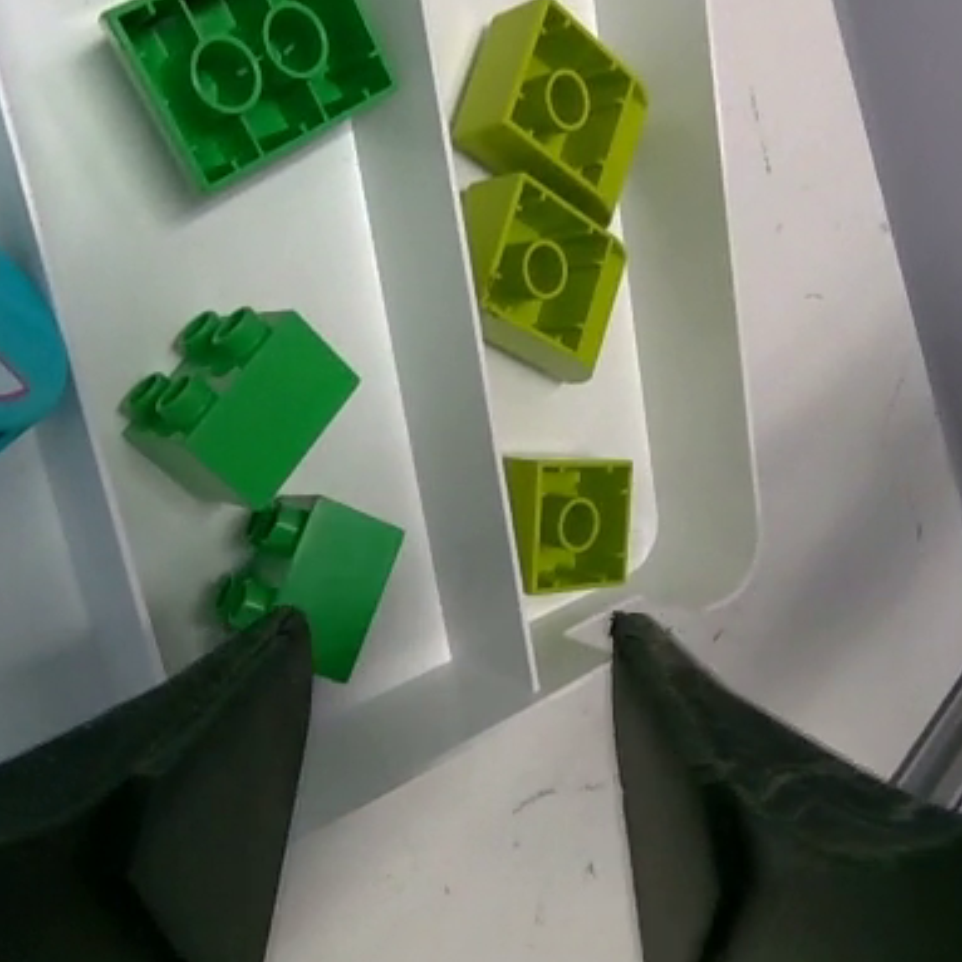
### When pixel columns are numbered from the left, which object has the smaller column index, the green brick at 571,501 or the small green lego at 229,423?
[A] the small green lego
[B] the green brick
[A]

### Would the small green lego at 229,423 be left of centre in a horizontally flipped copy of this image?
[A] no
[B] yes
[A]

